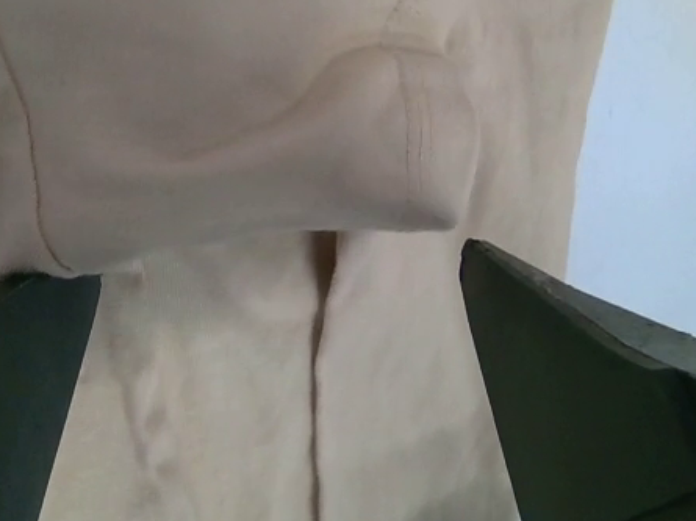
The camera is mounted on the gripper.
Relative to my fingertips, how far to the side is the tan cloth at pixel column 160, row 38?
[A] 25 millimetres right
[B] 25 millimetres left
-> B
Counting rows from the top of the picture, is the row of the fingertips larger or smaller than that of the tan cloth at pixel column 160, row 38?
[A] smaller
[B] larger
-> B
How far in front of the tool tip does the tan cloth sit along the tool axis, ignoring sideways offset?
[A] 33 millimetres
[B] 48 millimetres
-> A
